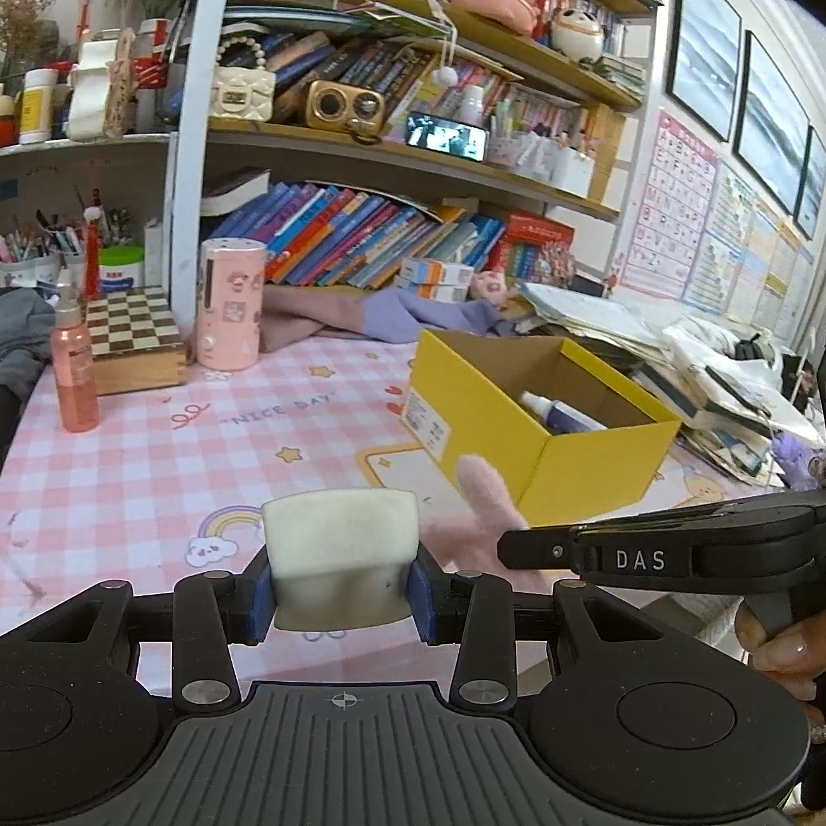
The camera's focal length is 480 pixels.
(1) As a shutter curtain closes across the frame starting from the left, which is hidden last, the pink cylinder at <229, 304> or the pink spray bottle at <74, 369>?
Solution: The pink cylinder
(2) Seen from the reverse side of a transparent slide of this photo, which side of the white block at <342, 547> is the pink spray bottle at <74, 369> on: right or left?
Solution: Right
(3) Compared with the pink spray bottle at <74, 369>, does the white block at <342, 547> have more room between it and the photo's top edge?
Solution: Yes
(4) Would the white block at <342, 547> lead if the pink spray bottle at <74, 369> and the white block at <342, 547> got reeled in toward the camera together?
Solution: Yes
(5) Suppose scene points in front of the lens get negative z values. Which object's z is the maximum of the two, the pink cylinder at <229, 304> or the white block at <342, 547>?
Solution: The white block
